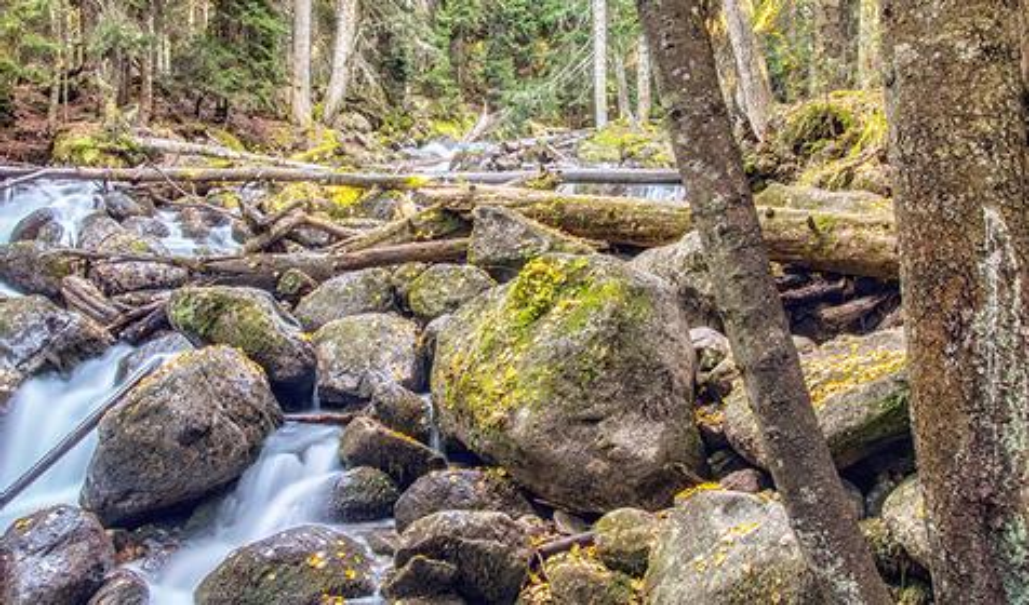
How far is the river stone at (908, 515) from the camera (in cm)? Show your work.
Endpoints: (913, 474), (926, 568)
Real size: about 40.3 cm
Apparent size = sqrt((926 - 913)^2 + (568 - 474)^2) = 95 px
Focal length: about 850 px
Distance = focal length * real size / apparent size = 850 * 40.3 / 95 = 360.6 cm
